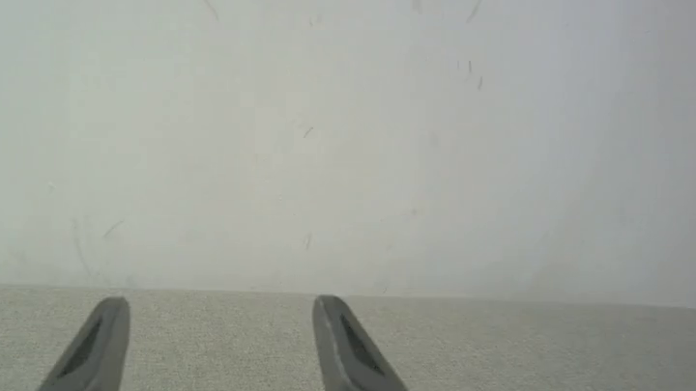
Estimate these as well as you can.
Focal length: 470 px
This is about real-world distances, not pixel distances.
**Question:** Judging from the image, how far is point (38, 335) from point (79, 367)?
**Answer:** Straight line: 0.264 meters.

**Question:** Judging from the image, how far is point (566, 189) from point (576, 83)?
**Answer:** Straight line: 0.132 meters.

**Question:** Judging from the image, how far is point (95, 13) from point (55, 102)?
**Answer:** Straight line: 0.089 meters.

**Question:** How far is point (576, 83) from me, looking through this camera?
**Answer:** 0.597 meters from the camera.

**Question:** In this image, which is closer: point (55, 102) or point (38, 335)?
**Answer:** Point (38, 335) is nearer.

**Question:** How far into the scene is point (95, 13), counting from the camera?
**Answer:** The camera is 0.407 meters from point (95, 13).

